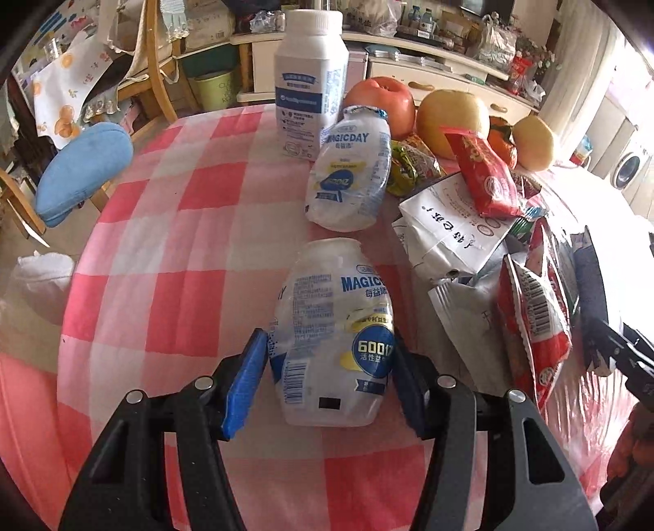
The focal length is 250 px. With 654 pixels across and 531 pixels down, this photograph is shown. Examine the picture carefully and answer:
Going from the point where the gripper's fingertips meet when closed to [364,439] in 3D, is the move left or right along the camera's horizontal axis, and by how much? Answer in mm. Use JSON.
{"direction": "right", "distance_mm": 19}

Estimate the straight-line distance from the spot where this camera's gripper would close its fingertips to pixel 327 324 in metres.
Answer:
0.028

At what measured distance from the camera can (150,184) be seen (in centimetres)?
19.3

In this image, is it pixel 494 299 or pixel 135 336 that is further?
pixel 135 336

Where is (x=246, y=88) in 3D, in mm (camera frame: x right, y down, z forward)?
(-410, -906, 960)

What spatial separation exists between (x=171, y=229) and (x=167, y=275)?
1.63 inches

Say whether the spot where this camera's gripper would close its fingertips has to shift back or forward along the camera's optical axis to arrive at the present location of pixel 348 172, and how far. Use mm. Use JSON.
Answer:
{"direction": "forward", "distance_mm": 22}

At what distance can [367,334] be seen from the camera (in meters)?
0.101

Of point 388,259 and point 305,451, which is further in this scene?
point 388,259

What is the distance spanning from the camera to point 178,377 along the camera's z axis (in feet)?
0.385

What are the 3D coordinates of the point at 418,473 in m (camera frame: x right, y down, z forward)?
(0.050, 0.113, 0.099)

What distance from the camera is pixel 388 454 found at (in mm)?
105

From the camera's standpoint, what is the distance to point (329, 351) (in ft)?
0.326

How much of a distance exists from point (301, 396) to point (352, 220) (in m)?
0.103

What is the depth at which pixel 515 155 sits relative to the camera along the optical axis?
20.3 centimetres

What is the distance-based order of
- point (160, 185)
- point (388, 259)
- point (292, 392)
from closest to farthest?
point (292, 392)
point (388, 259)
point (160, 185)

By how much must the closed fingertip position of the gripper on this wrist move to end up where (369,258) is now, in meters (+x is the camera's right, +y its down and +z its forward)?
(0.027, -0.042, 0.033)

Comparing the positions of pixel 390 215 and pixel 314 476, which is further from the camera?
pixel 390 215

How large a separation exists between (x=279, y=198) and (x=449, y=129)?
0.136 m

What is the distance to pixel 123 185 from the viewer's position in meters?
0.194

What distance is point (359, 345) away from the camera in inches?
3.90

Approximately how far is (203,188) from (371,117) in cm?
14.7

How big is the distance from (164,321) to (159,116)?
1750 mm

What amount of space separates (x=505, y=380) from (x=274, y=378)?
0.104m

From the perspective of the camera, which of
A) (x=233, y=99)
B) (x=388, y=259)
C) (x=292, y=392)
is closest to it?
(x=292, y=392)

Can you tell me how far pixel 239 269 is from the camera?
0.154m

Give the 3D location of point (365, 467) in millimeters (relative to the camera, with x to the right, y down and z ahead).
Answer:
(19, 104, 102)
